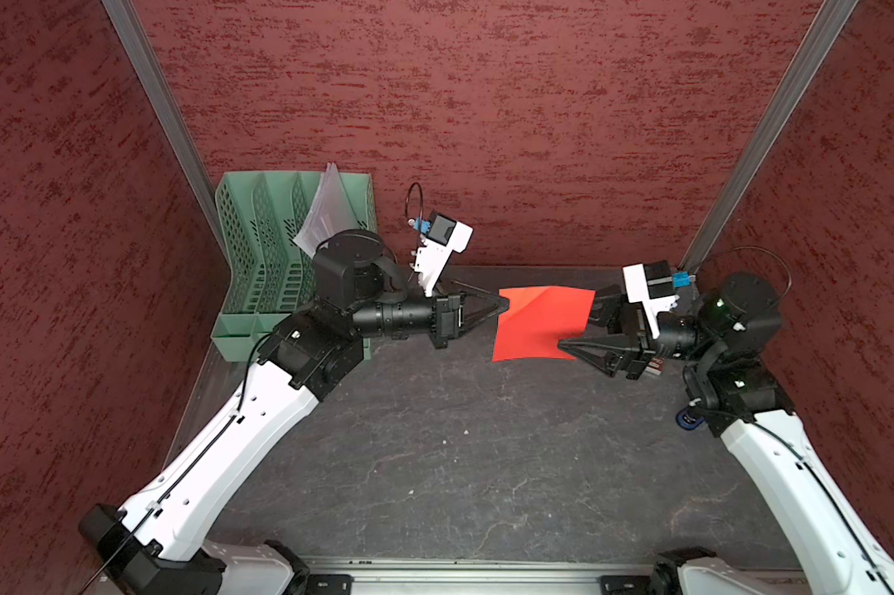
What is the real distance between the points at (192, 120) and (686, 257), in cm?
121.3
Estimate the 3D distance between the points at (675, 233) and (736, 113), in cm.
31.5
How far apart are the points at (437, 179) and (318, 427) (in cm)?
59.5
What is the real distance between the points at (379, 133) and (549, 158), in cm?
36.8
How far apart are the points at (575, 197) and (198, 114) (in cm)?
83.2
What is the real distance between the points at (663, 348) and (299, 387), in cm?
41.4
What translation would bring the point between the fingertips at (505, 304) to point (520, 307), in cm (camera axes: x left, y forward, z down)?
-1.9, 0.5, 0.4
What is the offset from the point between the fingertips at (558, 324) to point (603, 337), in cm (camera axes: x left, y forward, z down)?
-4.3, -4.0, 1.3
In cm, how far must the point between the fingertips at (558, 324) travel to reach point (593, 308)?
6.2
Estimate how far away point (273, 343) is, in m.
0.474
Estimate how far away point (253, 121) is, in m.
0.957
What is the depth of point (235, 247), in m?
1.095
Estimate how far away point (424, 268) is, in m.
0.531
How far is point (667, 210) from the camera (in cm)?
113.0
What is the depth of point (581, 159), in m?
1.022
